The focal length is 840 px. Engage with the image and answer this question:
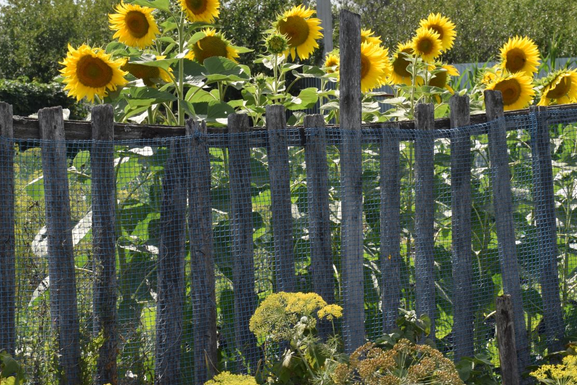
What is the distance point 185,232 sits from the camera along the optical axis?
366 cm

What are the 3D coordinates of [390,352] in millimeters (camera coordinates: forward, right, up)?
(2787, 338, -526)

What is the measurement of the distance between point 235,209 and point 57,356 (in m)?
0.97

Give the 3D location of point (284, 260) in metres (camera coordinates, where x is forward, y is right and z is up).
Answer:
(3.84, -0.02, -0.31)

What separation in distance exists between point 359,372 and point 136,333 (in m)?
1.31

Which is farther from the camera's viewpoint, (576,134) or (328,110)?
(328,110)

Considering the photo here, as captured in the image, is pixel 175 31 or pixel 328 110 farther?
pixel 328 110

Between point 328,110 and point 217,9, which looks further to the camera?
point 328,110

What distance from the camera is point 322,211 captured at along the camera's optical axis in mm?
3867

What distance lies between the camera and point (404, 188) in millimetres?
4161

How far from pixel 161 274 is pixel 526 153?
7.34ft

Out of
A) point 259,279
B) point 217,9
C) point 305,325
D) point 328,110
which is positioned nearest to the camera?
point 305,325

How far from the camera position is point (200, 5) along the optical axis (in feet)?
14.7

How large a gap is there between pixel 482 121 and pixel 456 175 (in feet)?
1.33

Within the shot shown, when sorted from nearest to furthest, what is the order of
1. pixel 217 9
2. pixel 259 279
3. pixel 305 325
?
pixel 305 325 → pixel 259 279 → pixel 217 9

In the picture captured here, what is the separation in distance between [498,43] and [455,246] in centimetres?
2479

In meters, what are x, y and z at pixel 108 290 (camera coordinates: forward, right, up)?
(3.54, -0.76, -0.41)

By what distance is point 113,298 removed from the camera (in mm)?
3557

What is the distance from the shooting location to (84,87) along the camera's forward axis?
4127 mm

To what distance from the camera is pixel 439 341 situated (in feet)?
14.0

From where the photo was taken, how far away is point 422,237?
13.3 ft

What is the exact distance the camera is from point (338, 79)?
433 centimetres

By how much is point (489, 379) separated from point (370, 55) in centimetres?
191
